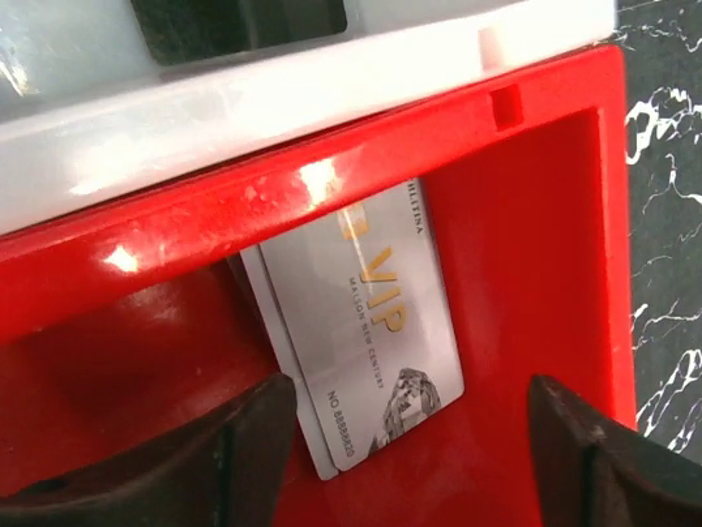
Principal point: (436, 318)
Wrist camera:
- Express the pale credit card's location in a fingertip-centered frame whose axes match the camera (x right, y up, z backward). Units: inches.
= (-0.7, 1.1, -0.5)
